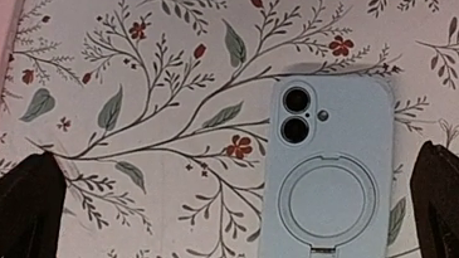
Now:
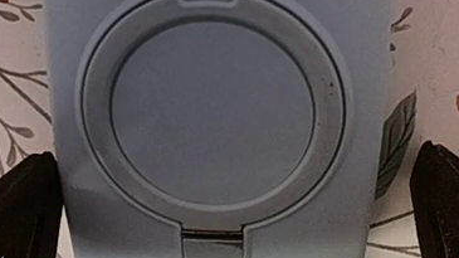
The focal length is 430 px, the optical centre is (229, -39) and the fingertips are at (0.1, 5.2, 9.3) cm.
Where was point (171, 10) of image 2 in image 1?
[317, 163]
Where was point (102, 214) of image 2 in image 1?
[277, 244]
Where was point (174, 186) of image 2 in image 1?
[311, 228]
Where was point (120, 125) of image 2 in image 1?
[293, 205]
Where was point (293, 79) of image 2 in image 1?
[357, 187]
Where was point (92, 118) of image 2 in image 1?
[282, 202]
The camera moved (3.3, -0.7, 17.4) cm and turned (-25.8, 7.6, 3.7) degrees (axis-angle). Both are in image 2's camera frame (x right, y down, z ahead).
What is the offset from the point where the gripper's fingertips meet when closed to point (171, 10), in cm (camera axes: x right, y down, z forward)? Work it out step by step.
In image 1: (317, 163)
Lens distortion: too large to triangulate
Estimated depth ≈ 8.5 cm
Right of the camera = (x − centre x) × depth / focal length = (171 − 229) × 8.5 / 430 = -1.1 cm
Down from the camera = (y − centre y) × depth / focal length = (10 − (-39)) × 8.5 / 430 = 1.0 cm
Offset = (right, down, depth) − fingertips = (-1.1, 1.0, 8.5) − (0.1, 5.2, 9.3) = (-1.2, -4.2, -0.8) cm
Between the fingers? no
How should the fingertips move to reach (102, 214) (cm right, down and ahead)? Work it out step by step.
In image 1: (277, 244)
Lens distortion: too large to triangulate
Estimated depth ≈ 8.7 cm
Right of the camera ≈ -3.0 cm
Down from the camera ≈ 6.0 cm
Offset = (right, down, depth) − fingertips = (-3.0, 6.0, 8.7) − (0.1, 5.2, 9.3) = (-3.1, 0.8, -0.6) cm
Between the fingers? maybe
